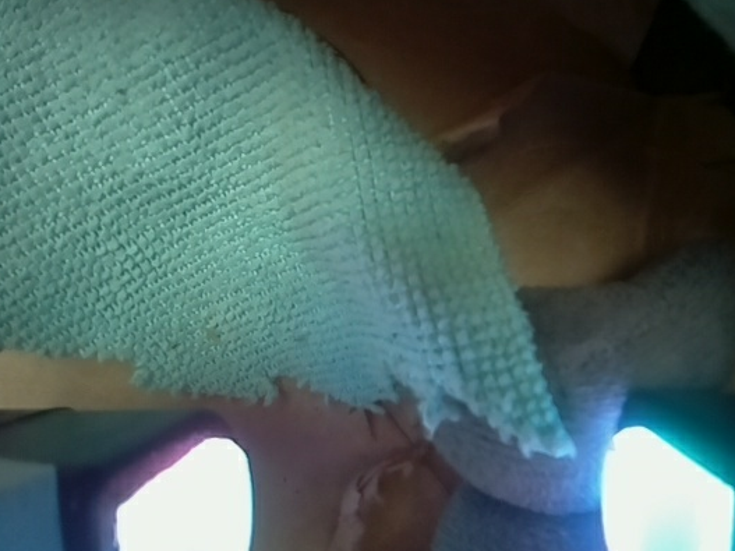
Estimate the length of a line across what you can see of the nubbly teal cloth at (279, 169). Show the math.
Real size ≈ 6.4 cm
Opposite edges: (240, 396), (304, 33)
Apparent size = √((304 − 240)² + (396 − 33)²) = 369 px
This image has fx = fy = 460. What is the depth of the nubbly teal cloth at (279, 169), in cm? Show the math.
Depth = focal length × real size ÷ apparent size = 460 × 6.4 ÷ 369 = 8.0 cm
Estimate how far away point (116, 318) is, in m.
0.075
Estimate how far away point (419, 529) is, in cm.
9.4
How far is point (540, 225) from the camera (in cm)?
9.5
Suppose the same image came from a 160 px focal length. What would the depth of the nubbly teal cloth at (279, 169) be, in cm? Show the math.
Depth = focal length × real size ÷ apparent size = 160 × 6.4 ÷ 369 = 2.8 cm
